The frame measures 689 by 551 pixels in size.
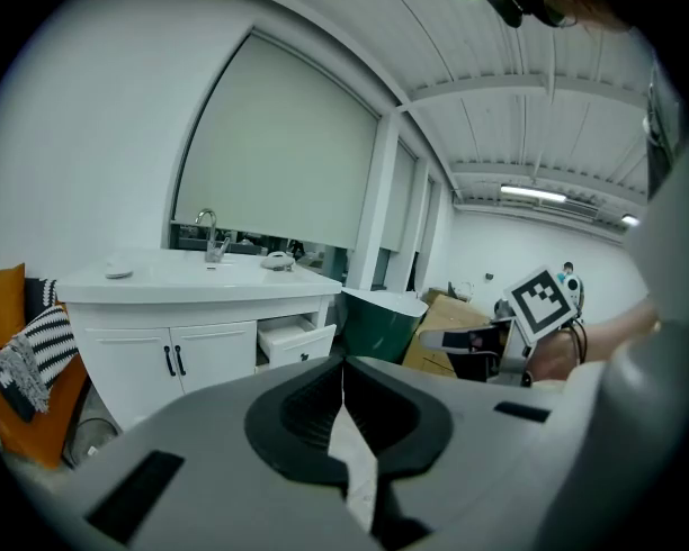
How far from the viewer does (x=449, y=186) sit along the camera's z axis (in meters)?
3.095

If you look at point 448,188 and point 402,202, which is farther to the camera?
point 448,188

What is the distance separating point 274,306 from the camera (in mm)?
624

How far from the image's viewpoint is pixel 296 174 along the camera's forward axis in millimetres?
1181

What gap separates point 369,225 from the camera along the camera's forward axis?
1.717m

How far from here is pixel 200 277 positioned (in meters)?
0.483

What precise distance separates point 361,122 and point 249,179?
4.554 ft

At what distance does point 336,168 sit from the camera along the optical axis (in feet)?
4.607

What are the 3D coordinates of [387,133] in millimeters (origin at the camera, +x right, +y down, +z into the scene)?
(496, -1604, 1549)

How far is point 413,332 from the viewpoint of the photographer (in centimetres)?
119.2

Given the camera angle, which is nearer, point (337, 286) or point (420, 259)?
point (337, 286)

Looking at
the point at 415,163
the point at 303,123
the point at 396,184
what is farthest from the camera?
the point at 415,163

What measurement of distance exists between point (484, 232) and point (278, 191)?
178.19 inches

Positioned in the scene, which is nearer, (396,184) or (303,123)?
(303,123)

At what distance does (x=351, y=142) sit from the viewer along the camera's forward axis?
1436mm

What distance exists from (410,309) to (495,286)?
11.299 ft

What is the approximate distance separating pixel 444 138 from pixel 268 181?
2.738 meters

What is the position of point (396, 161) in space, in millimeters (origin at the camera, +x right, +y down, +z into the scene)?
(724, -1566, 2018)

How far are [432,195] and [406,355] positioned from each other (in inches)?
120.62

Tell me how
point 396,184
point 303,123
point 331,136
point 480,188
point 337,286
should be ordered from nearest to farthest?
1. point 337,286
2. point 303,123
3. point 331,136
4. point 396,184
5. point 480,188

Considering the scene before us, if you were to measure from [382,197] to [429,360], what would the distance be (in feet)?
5.249

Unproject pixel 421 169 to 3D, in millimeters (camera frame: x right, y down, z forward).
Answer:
(1235, -1692, 2314)

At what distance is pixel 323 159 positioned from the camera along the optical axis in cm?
129.6
